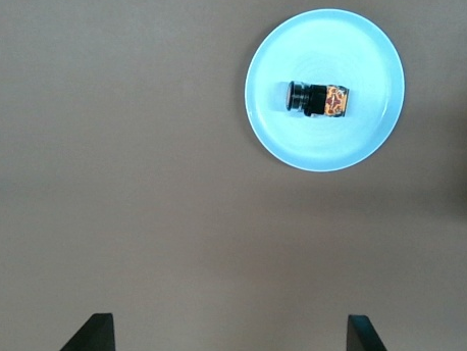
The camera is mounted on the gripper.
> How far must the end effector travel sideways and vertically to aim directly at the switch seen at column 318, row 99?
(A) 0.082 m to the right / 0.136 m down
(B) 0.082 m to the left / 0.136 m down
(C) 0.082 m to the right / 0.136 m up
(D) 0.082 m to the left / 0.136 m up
(C)
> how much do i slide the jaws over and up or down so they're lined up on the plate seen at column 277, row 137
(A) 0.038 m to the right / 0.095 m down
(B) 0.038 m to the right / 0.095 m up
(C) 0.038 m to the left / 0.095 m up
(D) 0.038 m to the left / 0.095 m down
(B)
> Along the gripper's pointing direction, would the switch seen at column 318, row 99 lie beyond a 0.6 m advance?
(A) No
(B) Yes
(A)
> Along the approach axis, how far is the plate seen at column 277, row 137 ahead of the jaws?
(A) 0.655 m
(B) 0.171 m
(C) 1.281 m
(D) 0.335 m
(D)
